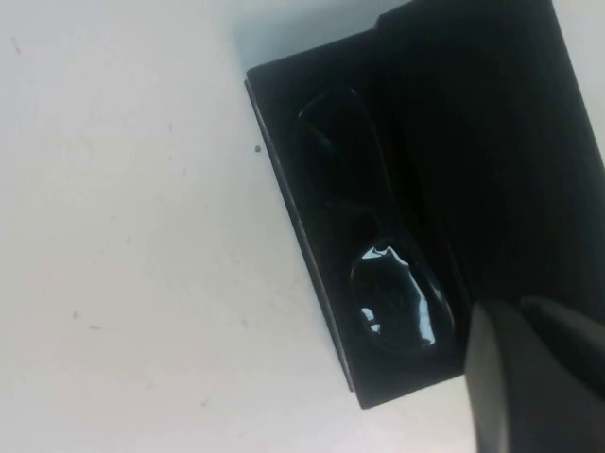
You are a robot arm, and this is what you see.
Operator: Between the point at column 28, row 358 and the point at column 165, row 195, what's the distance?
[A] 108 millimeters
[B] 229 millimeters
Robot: [A] 108 millimeters
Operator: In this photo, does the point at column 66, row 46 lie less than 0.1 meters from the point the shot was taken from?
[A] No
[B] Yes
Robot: [A] No
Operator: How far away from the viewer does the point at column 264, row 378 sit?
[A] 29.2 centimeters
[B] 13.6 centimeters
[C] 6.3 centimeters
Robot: [A] 29.2 centimeters
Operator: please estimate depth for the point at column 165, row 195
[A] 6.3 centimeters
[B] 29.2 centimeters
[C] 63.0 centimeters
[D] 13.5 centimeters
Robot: [B] 29.2 centimeters
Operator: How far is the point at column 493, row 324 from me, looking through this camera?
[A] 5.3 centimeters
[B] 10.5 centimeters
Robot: [B] 10.5 centimeters
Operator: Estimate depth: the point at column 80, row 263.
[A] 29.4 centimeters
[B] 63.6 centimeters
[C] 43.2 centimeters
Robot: [A] 29.4 centimeters
